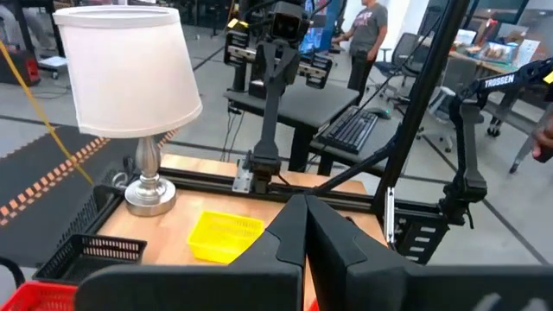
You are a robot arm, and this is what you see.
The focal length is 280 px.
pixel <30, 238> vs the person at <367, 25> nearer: Pixel <30, 238>
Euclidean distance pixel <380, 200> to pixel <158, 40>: 0.70 meters
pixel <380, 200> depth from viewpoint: 0.83 meters
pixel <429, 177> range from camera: 2.80 meters
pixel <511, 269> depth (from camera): 0.03 meters
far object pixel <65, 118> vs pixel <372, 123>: Pixel <65, 118>
